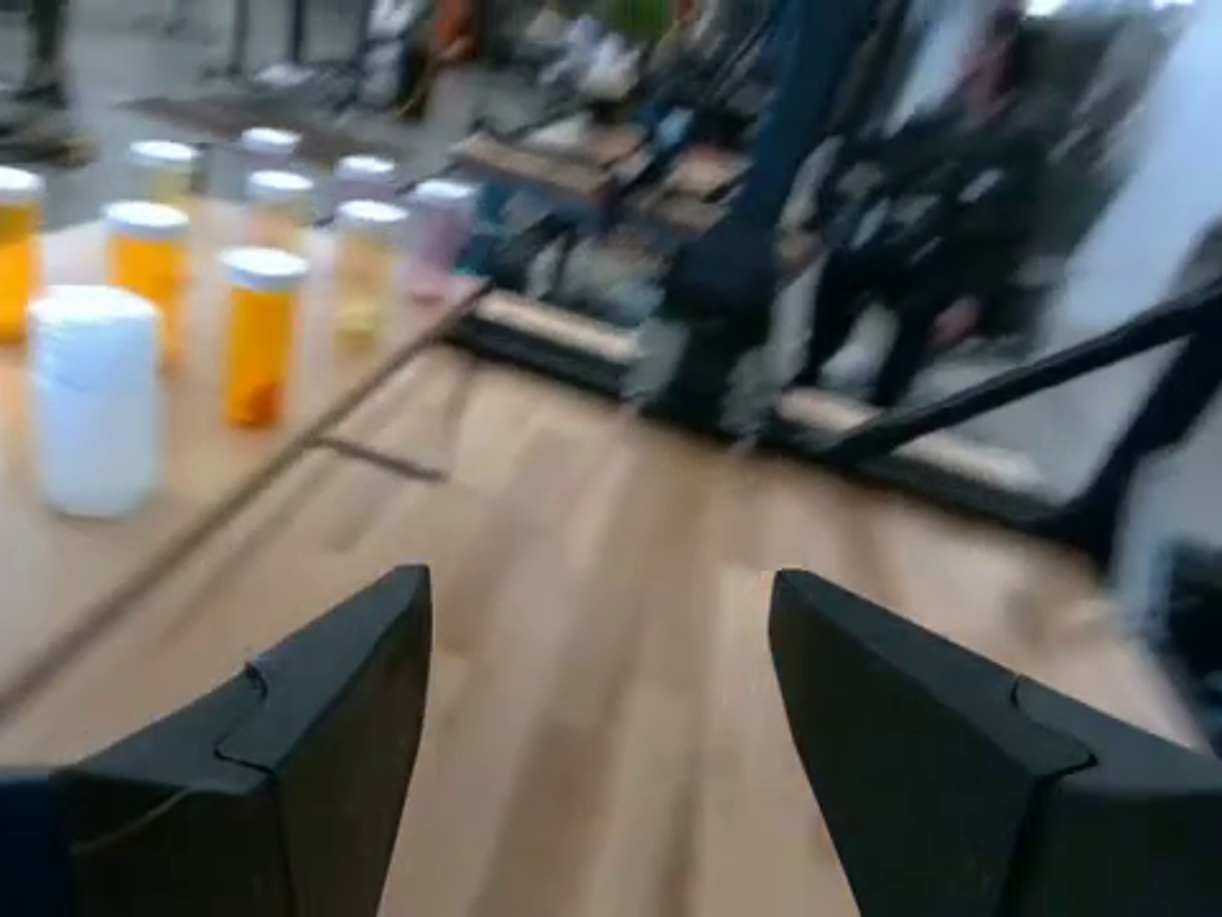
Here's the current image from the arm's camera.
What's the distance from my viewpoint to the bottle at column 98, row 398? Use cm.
about 22.3 centimetres
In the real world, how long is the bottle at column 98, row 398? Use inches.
about 2.6 inches
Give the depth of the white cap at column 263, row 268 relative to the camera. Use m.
about 0.275 metres
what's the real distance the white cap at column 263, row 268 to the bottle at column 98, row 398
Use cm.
about 7.6 centimetres
